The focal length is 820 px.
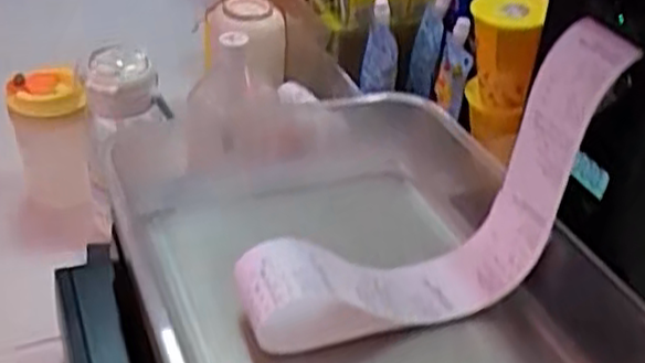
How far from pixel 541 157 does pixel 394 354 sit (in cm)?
15.6

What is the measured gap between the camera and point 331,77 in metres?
0.994

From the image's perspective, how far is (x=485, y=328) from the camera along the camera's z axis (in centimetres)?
52.7

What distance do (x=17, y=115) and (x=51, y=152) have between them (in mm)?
51

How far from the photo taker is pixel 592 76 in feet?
1.585

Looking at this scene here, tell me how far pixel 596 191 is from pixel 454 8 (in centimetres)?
45.6

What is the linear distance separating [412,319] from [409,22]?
0.579m

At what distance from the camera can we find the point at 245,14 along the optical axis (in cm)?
88.6

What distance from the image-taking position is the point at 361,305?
0.503m

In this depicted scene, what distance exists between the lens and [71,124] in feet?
2.613

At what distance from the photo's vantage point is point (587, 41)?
49.2 centimetres

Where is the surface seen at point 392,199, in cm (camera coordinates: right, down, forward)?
(5.8, 1.5, 67.8)

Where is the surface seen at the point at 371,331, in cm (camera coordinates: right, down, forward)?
(3.0, 9.3, 50.8)

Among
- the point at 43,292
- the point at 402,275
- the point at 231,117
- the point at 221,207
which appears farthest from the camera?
the point at 43,292

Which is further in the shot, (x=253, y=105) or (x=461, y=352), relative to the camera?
(x=253, y=105)

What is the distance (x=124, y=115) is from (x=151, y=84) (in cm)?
4.2

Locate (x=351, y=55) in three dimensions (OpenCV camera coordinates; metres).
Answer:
(0.035, -0.151, 0.988)

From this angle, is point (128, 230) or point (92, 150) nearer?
point (128, 230)

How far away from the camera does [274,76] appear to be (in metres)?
0.954

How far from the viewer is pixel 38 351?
0.699 meters

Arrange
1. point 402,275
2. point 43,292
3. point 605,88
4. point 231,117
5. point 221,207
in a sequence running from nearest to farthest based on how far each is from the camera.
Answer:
point 605,88
point 402,275
point 221,207
point 231,117
point 43,292

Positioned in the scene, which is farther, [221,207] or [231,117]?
[231,117]

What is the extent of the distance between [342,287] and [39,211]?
1.481 ft
